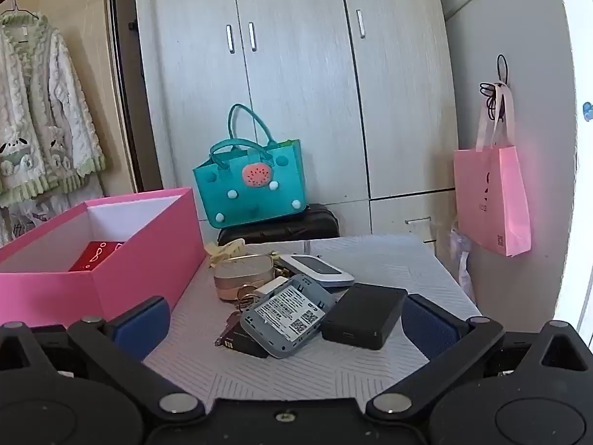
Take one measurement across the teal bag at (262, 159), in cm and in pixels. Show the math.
Actual size ≈ 31.4 cm
Opposite edges: (194, 172), (300, 153)
Apparent size = sqrt((300 - 194)^2 + (172 - 153)^2) = 108 px
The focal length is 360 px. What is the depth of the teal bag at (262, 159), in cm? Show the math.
Distance from the camera = focal length * actual size / apparent size = 360 * 31.4 / 108 = 104.7 cm
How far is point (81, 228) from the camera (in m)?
0.521
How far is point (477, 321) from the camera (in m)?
0.084
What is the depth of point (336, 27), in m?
1.075
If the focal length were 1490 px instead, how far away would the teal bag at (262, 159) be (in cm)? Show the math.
Distance from the camera = focal length * actual size / apparent size = 1490 * 31.4 / 108 = 433.2 cm
